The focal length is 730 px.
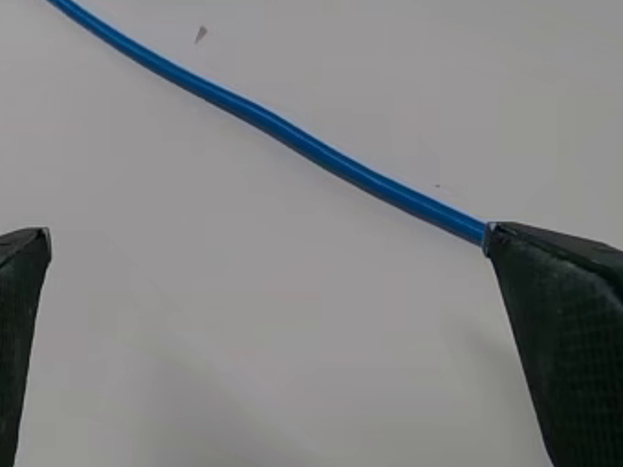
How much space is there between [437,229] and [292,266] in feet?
0.115

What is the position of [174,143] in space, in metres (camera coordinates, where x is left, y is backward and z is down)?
(0.037, -0.193, -0.024)

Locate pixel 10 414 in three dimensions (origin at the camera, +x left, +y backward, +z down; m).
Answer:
(0.034, -0.079, 0.021)

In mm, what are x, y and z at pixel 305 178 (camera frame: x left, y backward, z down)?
(2, -186, -14)

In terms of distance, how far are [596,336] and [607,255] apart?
0.035 ft

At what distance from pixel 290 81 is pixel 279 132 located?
0.021 meters

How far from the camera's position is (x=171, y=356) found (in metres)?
0.153

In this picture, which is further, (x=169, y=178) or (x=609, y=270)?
(x=169, y=178)

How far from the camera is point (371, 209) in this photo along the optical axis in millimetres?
180

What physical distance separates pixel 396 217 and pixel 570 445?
0.097 m

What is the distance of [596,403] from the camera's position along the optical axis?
0.265ft

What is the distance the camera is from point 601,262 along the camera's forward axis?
84mm

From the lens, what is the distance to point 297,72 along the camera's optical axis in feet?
0.673

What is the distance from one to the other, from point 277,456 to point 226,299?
4.3 centimetres

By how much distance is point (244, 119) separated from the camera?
19.6 cm

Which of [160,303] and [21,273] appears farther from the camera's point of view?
[160,303]

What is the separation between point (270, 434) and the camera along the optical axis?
138mm

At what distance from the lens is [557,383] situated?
8.9 centimetres

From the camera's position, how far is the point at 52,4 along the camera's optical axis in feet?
0.730

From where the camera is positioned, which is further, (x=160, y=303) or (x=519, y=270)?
(x=160, y=303)

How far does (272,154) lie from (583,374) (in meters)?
0.119
